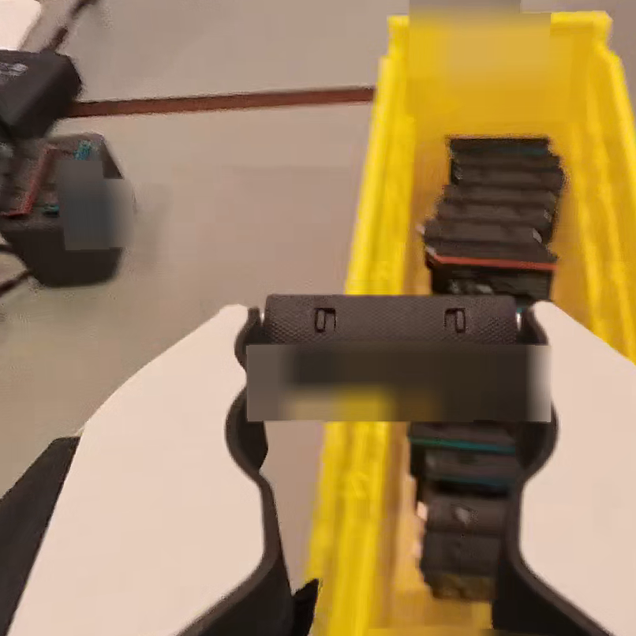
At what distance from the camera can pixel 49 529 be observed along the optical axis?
8.0cm

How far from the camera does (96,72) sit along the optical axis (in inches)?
20.77

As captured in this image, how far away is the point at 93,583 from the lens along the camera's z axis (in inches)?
2.85

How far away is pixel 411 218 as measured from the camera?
364mm

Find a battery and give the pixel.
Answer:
(393, 320)

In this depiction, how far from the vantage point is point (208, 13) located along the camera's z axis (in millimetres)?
559

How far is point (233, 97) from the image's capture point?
484mm

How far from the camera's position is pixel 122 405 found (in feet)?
0.332
